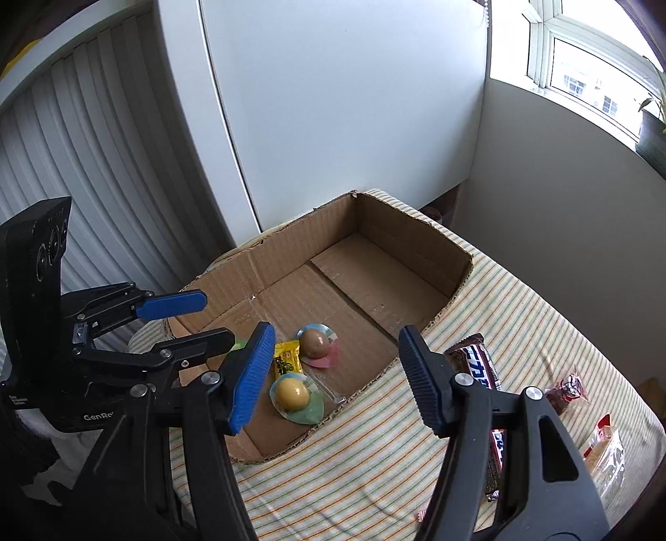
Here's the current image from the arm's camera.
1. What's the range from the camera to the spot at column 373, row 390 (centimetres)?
20.4 centimetres
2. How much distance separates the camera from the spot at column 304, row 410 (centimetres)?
18.6 centimetres
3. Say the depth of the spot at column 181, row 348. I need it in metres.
0.127 metres
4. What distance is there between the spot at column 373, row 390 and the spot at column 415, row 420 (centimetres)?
4.7 centimetres
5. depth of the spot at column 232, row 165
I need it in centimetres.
25.0 centimetres
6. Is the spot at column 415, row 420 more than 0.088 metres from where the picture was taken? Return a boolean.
true
